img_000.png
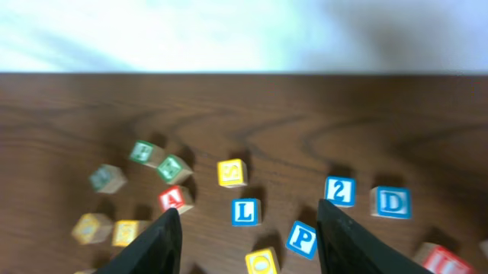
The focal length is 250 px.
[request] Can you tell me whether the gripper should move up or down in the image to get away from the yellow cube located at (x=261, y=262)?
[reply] up
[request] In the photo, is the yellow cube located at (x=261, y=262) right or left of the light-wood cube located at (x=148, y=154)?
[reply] right
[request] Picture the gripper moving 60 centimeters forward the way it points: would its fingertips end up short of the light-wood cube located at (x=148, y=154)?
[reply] no
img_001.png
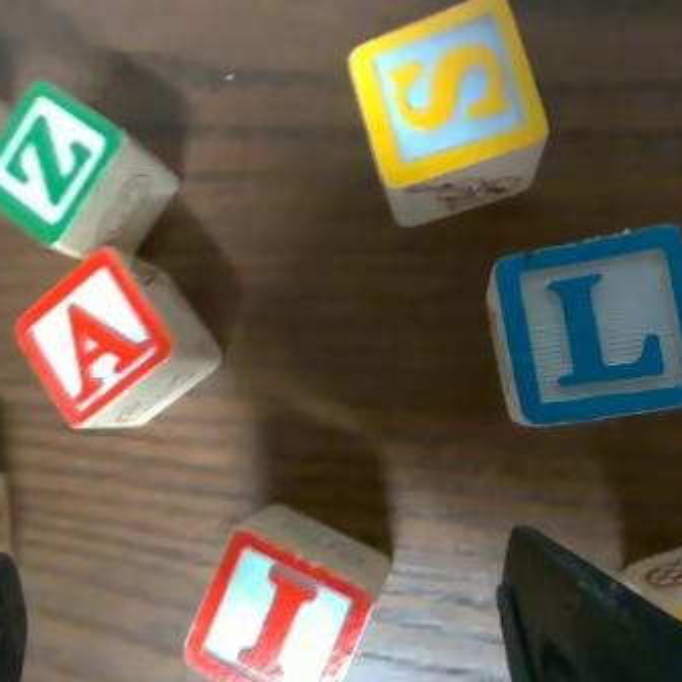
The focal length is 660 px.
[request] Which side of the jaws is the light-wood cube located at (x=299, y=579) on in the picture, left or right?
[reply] right
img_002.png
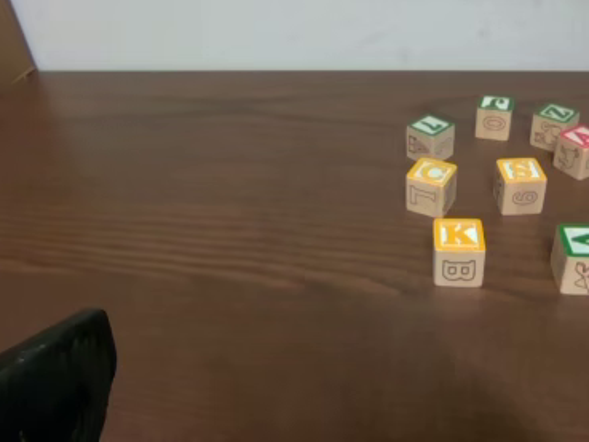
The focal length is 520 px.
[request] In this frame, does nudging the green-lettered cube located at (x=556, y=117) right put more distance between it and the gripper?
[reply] yes
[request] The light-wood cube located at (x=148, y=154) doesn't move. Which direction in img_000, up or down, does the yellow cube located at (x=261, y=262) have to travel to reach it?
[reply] up
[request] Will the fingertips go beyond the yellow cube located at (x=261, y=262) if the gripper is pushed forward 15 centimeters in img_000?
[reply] yes
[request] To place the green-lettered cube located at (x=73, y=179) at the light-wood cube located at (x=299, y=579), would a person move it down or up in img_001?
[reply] down
